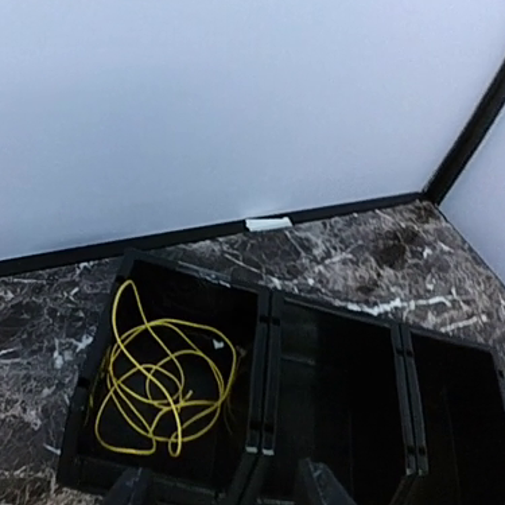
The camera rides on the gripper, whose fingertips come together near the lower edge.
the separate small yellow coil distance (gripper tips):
271 mm.
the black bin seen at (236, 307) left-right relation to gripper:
Right.
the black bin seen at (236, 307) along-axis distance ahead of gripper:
262 mm.
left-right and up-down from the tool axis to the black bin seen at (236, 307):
14 mm to the right and 115 mm down.
